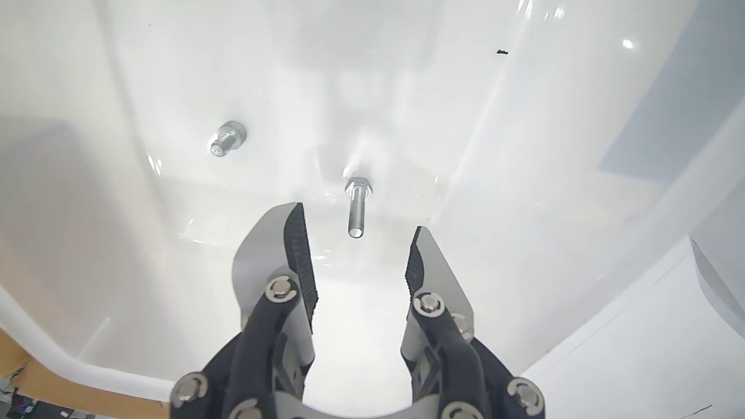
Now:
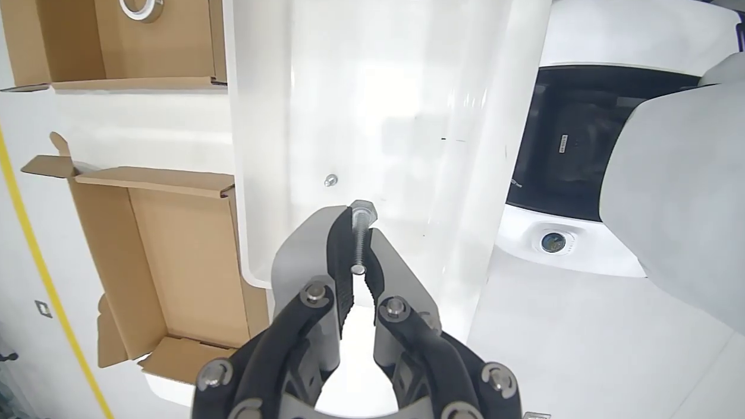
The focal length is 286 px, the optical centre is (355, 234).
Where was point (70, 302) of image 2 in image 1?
out of view
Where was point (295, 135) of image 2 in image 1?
[126, 19]
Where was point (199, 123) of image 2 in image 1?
out of view
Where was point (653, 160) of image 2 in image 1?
out of view
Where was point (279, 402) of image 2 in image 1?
on the gripper
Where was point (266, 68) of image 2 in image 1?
out of view
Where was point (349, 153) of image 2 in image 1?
[268, 72]
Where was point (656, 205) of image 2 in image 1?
out of view
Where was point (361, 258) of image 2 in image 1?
moved
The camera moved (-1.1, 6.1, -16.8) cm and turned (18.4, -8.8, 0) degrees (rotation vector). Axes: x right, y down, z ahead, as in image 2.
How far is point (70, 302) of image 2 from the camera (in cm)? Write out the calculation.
Match in image 1: out of view, so can't triangulate
Depth by eye ≈ 166.2 cm
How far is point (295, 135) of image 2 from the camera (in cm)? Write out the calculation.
Match in image 1: (126, 19)
Lens distortion: too large to triangulate
Depth by eye ≈ 32.0 cm
